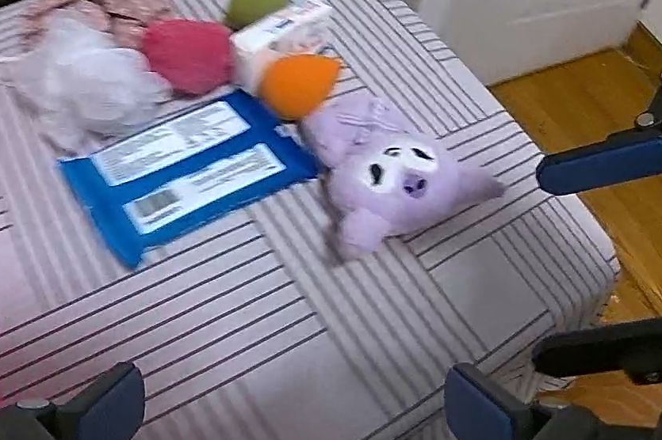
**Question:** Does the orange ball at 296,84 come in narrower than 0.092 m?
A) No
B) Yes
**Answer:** B

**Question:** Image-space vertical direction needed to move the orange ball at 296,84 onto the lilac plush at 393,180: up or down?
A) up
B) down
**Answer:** B

